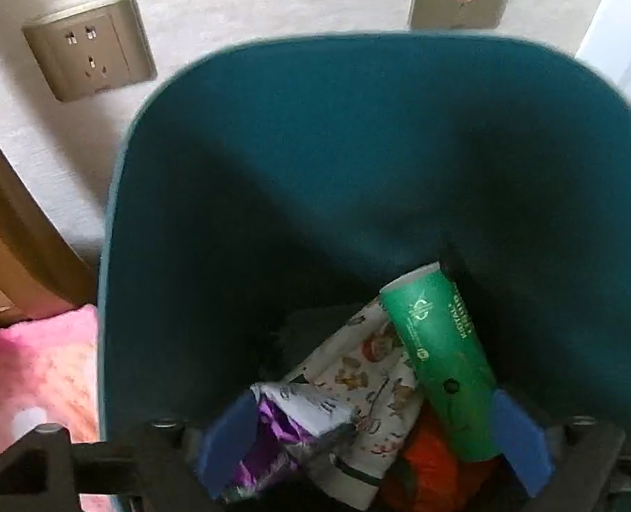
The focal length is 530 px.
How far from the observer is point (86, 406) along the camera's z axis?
15.74 inches

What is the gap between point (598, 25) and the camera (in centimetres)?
38.5

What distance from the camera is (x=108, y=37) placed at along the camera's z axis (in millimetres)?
325

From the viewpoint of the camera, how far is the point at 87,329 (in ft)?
1.328

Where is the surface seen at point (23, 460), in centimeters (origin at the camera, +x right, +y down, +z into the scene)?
(-5.7, 3.8, 8.3)

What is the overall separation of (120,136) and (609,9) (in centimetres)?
43.6

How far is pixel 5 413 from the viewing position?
39.0 cm

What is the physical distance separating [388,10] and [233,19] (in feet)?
0.376

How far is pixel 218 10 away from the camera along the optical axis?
330 millimetres

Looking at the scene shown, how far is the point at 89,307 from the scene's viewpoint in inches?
15.78

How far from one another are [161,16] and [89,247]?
30.1 cm

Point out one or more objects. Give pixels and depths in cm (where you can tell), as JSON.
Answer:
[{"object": "printed white wrapper", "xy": [374, 384]}, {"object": "purple foil wrapper", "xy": [276, 434]}, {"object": "green tube", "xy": [445, 356]}, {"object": "wall socket", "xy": [89, 46], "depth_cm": 32.6}, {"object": "orange scrap", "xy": [431, 476]}, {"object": "teal bin", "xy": [254, 194]}]

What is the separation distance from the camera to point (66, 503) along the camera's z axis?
0.223ft

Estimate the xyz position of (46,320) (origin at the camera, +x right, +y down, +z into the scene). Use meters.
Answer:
(-0.226, 0.052, 0.392)
